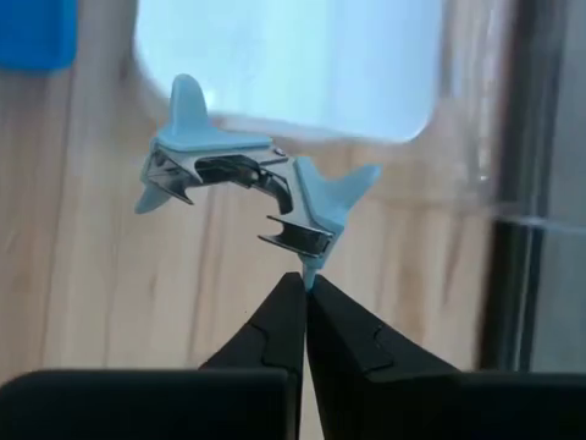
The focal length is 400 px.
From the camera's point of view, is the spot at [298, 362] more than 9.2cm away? No
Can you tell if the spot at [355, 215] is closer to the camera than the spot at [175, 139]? No
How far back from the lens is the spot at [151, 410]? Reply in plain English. I'd say 3.4cm.
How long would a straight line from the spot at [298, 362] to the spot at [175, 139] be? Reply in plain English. Around 6.7cm.
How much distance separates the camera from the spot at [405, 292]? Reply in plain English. I'd say 30.0cm.
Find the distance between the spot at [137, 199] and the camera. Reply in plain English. 21.0cm from the camera.
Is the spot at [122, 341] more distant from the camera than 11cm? Yes
